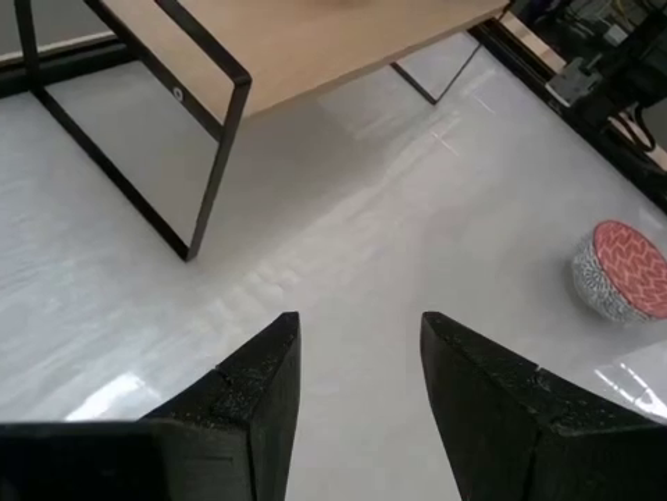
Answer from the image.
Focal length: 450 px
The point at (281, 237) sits 40 cm from the camera.
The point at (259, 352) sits 8 cm from the camera.
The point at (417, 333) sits 41 cm from the camera.
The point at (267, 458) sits 7 cm from the camera.
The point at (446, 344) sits 9 cm from the camera.
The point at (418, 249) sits 46 cm from the camera.
